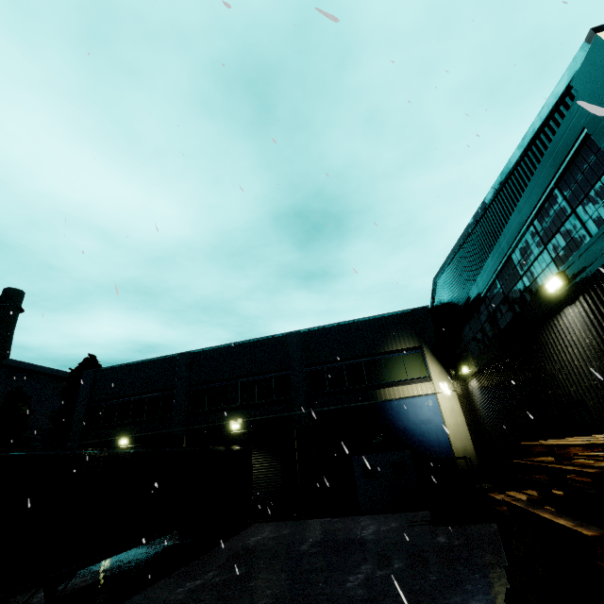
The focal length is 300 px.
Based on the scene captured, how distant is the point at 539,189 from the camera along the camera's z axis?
21.4 ft

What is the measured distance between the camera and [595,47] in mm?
4383

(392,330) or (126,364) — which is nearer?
(392,330)

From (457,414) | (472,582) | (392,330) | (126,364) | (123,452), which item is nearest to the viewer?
(472,582)

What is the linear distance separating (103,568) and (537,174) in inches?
711

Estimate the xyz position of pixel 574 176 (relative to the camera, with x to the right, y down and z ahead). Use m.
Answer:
(5.13, -2.37, 5.69)

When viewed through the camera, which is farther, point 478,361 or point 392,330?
point 392,330

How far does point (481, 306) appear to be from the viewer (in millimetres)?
11258

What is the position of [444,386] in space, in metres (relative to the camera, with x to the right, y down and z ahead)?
(7.62, 4.53, 16.20)

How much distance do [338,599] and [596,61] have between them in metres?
11.0

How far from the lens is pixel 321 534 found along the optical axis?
12.2 meters

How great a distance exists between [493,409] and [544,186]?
8959mm

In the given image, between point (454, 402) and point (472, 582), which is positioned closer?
point (472, 582)

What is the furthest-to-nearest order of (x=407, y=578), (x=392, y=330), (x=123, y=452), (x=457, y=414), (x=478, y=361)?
1. (x=392, y=330)
2. (x=457, y=414)
3. (x=478, y=361)
4. (x=123, y=452)
5. (x=407, y=578)

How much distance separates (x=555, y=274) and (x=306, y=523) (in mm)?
14679

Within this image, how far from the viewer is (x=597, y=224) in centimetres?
539

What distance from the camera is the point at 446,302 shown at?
15102mm

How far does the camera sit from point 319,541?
11.3 metres

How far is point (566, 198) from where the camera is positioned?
5992 mm

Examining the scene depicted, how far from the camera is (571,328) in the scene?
6418mm

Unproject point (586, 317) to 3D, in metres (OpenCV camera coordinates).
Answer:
(5.58, 0.31, 5.92)

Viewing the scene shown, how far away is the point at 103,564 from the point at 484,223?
18231mm

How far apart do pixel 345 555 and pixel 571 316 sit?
933cm
